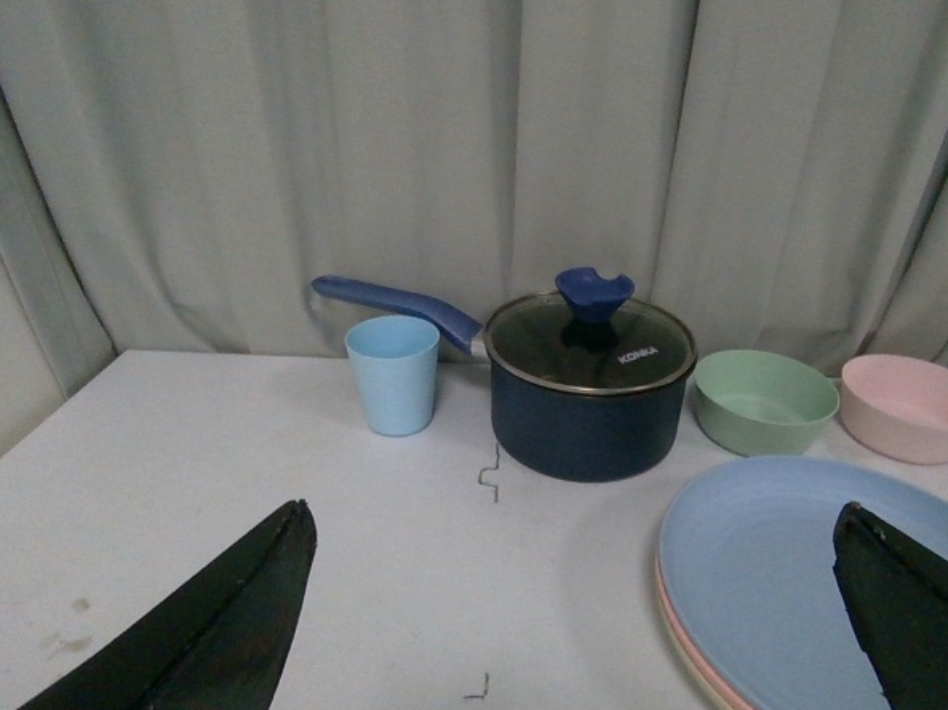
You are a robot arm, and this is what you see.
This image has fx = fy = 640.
Input: Sideways move to line up with the blue plate seen at (747, 534), please. [centimeters] Tell me briefly.
Output: Should be 16.0 cm right.
Input: How far are the fingers' ends from the light blue cup seen at (392, 406), in centimeters? Tell me briefly.
Output: Close to 43.6 cm.
Input: In the camera on the hand, the blue plate seen at (747, 534) is how much up or down from the gripper center line, in centimeters? Tell me briefly.
Output: Nudge it 24.8 cm down.
